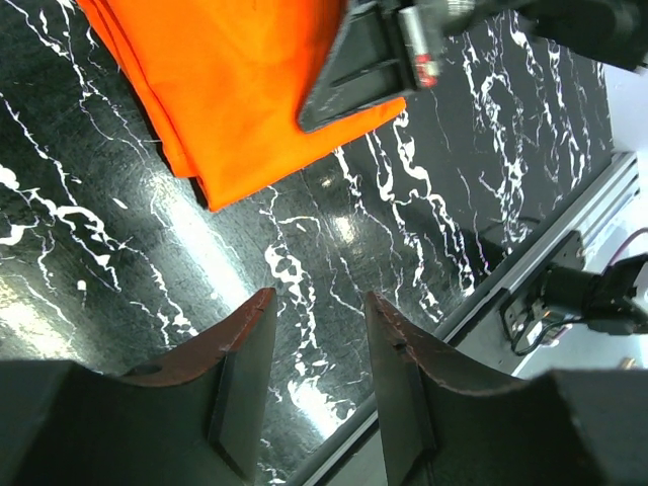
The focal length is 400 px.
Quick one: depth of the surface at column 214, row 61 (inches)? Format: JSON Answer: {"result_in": 10.2}
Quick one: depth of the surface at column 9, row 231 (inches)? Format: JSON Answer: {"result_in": 9.2}
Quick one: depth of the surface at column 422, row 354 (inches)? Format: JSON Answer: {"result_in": 3.3}
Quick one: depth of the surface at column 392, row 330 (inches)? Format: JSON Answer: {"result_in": 3.9}
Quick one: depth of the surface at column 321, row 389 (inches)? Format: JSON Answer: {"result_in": 14.9}
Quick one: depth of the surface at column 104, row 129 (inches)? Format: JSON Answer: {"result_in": 9.9}
